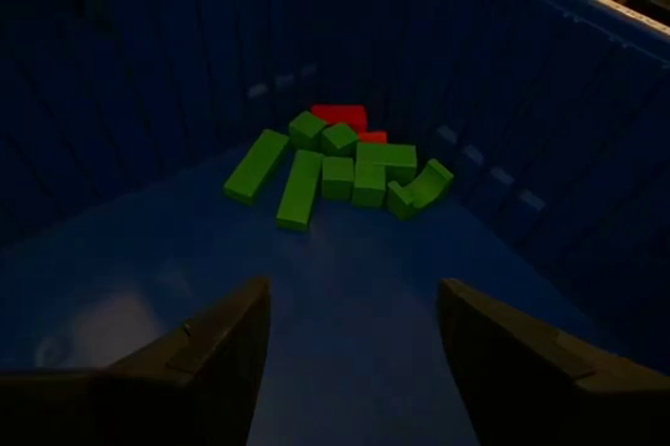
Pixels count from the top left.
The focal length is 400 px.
Tell me if the green block at <256, 167> is on the left or right side of the fingertips as seen in the image.
(A) left
(B) right
Answer:
A
Which of the red block at <335, 113> and the greenish rectangular block at <339, 166> is the closer one to the gripper's fingertips?
(A) the greenish rectangular block
(B) the red block
Answer:
A
